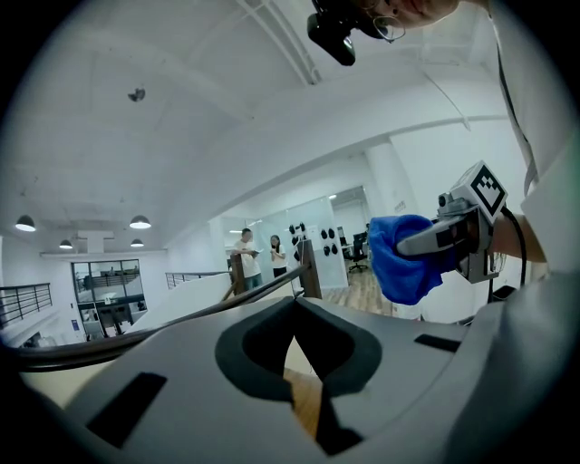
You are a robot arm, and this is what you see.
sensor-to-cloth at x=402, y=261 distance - 0.14 m
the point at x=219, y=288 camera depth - 2.02 m
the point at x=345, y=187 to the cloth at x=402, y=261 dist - 3.36 m
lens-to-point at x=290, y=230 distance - 3.88 m
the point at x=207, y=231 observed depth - 3.14 m
